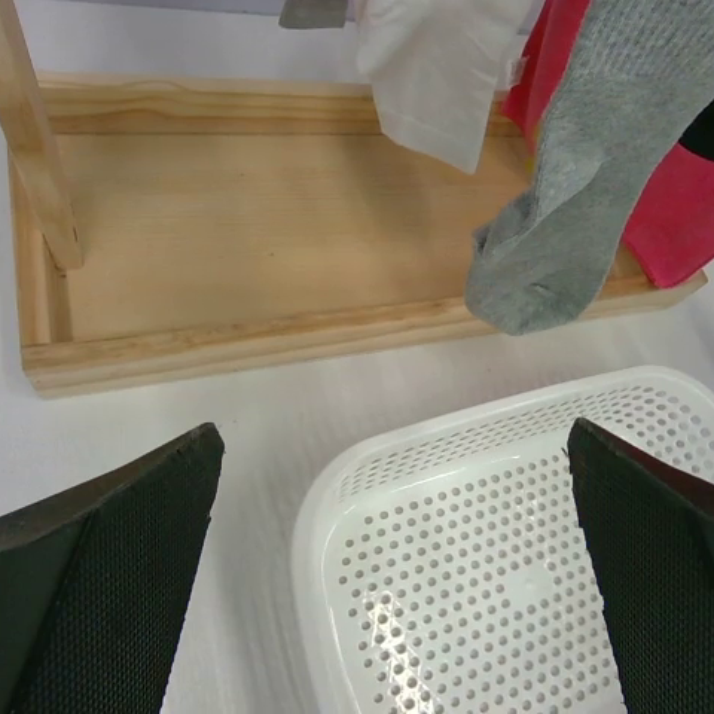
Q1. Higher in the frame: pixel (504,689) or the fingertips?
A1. The fingertips.

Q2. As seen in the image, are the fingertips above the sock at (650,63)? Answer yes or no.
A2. No.

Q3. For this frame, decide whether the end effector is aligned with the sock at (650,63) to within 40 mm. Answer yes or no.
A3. No.

